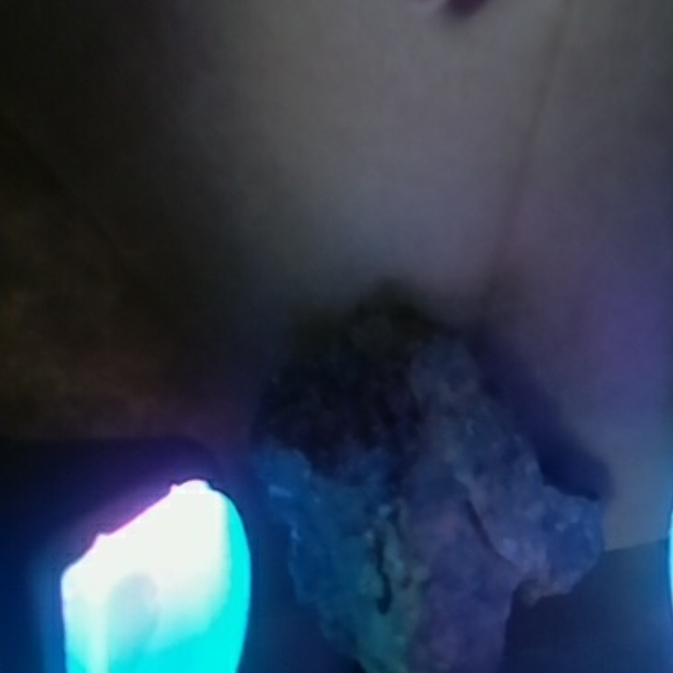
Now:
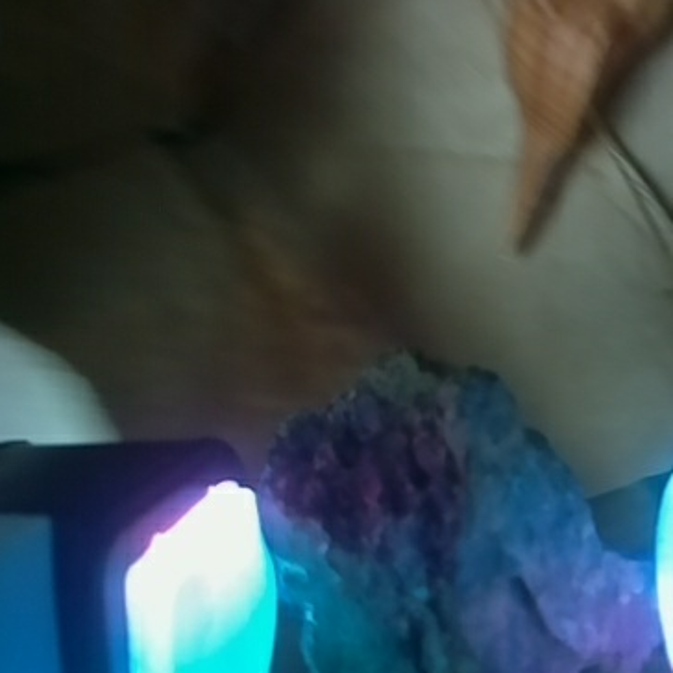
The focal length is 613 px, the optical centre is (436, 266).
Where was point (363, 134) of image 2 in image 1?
out of view
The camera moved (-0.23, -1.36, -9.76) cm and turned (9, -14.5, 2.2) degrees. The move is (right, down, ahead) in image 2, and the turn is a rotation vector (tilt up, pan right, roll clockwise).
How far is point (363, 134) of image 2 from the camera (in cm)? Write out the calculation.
In image 1: out of view, so can't triangulate
Estimated depth: about 15.7 cm
